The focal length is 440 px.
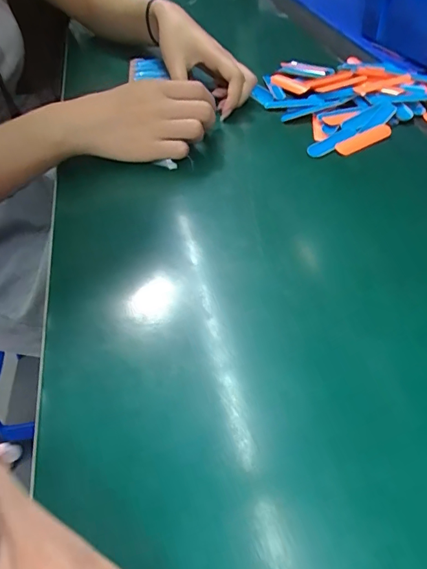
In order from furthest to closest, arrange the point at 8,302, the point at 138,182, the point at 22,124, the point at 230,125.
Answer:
1. the point at 8,302
2. the point at 230,125
3. the point at 138,182
4. the point at 22,124

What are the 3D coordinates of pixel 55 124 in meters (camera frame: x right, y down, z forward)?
(-0.131, -0.133, 0.364)

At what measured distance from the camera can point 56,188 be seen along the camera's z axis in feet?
1.35

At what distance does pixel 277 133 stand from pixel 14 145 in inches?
9.49

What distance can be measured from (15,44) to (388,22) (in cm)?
45.7

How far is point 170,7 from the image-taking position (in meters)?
0.45

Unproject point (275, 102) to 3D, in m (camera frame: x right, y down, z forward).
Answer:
(0.067, -0.199, 0.477)

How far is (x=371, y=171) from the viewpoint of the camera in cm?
37.9

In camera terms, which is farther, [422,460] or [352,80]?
[352,80]

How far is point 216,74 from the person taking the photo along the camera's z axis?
1.597 feet

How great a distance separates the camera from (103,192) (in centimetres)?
41.3

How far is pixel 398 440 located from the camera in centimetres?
21.3

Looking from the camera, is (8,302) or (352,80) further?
(8,302)

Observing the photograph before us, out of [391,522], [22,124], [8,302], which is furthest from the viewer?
[8,302]

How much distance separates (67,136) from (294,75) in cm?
29.5

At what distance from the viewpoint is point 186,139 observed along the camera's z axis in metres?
0.39

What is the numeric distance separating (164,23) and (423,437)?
0.47 metres

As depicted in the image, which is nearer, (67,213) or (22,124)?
(22,124)

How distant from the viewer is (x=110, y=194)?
0.42 meters

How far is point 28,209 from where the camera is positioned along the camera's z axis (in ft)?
1.88

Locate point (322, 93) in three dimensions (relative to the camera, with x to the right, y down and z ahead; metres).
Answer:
(0.121, -0.212, 0.486)

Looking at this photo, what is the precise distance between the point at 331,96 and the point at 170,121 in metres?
0.21

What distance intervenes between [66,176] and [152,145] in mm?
83
